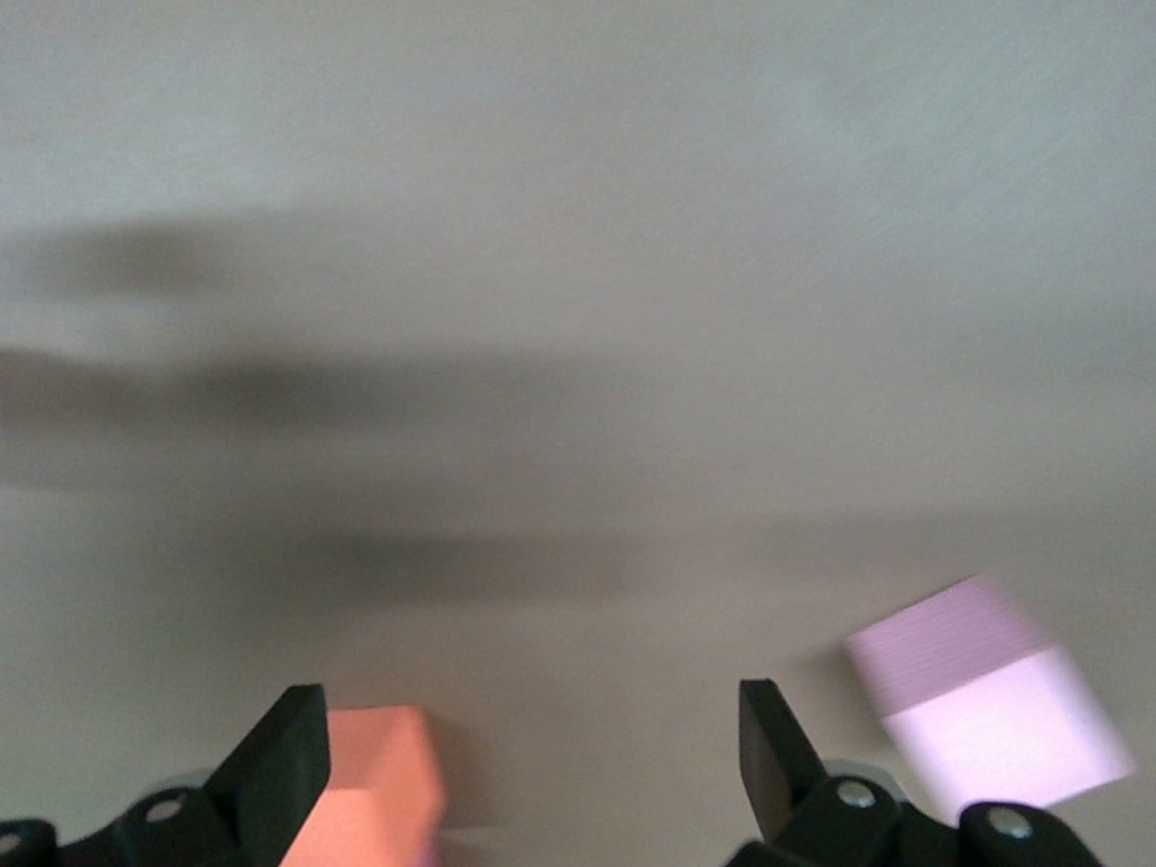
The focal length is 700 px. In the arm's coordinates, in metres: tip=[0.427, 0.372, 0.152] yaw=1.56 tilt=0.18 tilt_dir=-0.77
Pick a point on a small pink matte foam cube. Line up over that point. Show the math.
Small pink matte foam cube: at (994, 714)
Where the gripper would land: (599, 484)
Offset right in the picture ≈ 0.155 m
Offset up in the picture ≈ -0.069 m
Picture right, in the arm's axes = (cos(yaw), sin(yaw)) = (cos(1.56), sin(1.56)) = (0.011, 1.000)
Picture up, in the arm's axes = (-sin(yaw), cos(yaw)) = (-1.000, 0.011)
Move = offset right × picture right + offset up × picture up = 0.155 × (0.011, 1.000) + (-0.069) × (-1.000, 0.011) = (0.071, 0.154) m
New position = tip + move = (0.427, 0.372) + (0.071, 0.154) = (0.498, 0.526) m
Distance to move = √(0.071² + 0.154²) = 0.170 m
Lined up already (within 0.02 m)? 0.170 ≥ 0.02, so no
